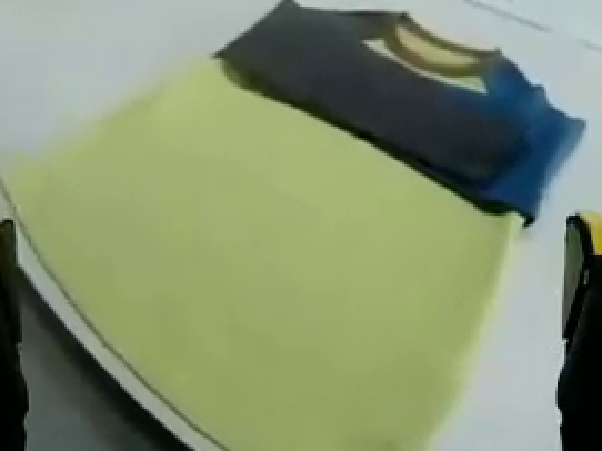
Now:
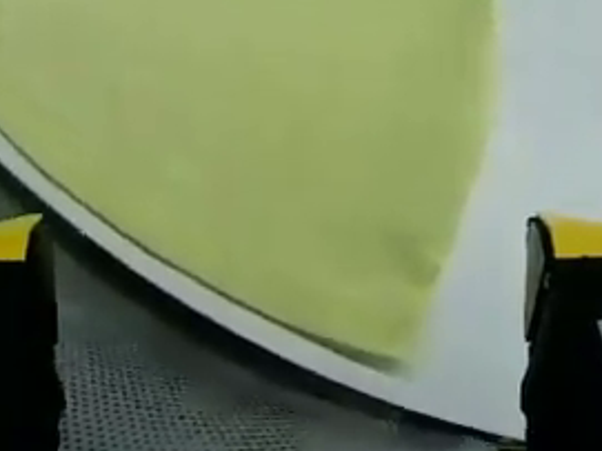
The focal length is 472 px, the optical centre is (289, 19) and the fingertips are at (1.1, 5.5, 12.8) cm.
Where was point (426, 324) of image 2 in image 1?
out of view
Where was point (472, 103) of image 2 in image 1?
[461, 355]
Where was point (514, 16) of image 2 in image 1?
[512, 288]
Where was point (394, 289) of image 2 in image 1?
out of view
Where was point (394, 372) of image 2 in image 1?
out of view
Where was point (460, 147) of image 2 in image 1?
[443, 386]
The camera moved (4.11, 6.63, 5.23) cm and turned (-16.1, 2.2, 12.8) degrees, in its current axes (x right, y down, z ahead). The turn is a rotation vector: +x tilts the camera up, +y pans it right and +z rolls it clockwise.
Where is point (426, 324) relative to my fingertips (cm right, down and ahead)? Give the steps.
Match in image 1: out of view, so can't triangulate
Depth: about 15.2 cm
Right of the camera: about 5.4 cm
Down from the camera: about 12.0 cm
From the fingertips = (right, down, depth) - fingertips = (5.4, 12.0, 15.2) - (1.1, 5.5, 12.8) = (4.3, 6.5, 2.4) cm
If I closed now, would that point be between the fingertips? no
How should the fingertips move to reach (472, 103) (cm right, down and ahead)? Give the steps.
Match in image 1: (461, 355)
Lens distortion: too large to triangulate
Depth: about 21.4 cm
Right of the camera: about 8.8 cm
Down from the camera: about 4.0 cm
From the fingertips = (right, down, depth) - fingertips = (8.8, 4.0, 21.4) - (1.1, 5.5, 12.8) = (7.7, -1.5, 8.6) cm
If I closed now, would that point be between the fingertips? no
